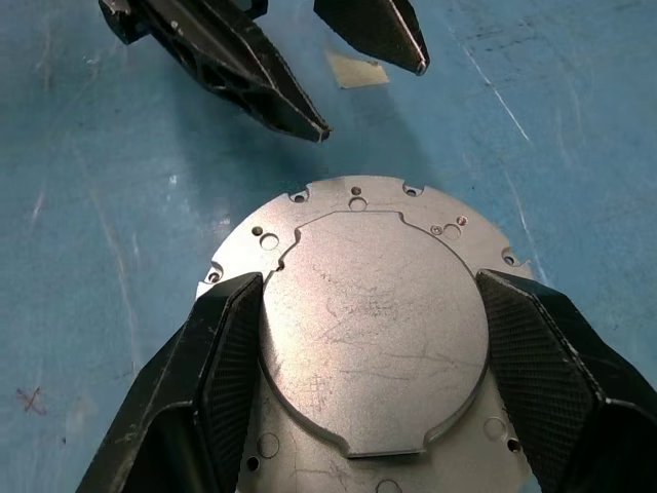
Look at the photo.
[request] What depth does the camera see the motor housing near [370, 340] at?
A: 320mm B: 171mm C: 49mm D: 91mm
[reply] D
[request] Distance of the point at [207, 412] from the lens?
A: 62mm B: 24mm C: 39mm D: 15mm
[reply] A
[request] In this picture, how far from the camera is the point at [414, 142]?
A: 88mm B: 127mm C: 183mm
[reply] C
